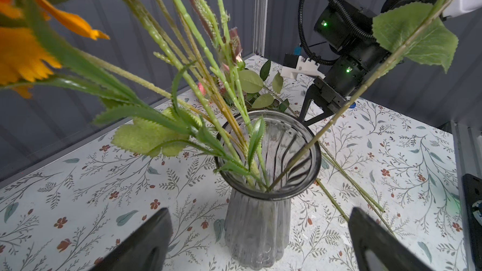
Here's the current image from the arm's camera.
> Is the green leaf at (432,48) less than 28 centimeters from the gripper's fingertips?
Yes.
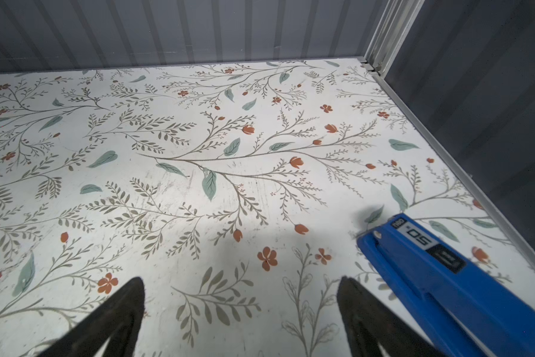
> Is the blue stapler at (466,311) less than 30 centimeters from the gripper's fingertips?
Yes.
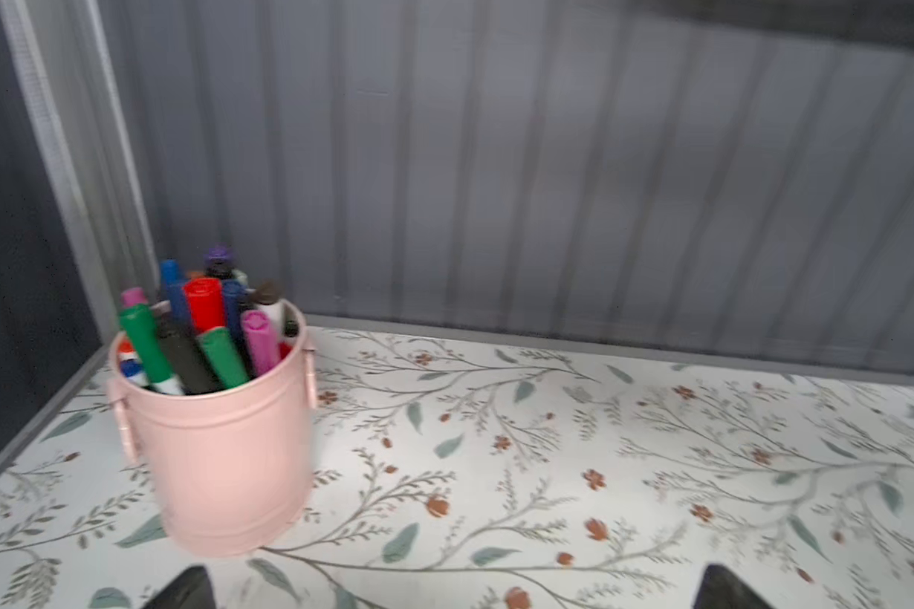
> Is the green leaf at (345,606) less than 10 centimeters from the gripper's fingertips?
No.
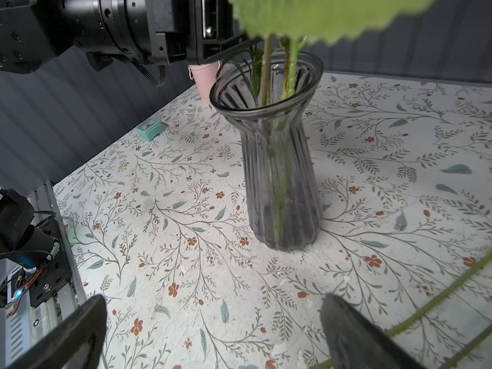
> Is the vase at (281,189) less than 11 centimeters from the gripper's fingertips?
No.
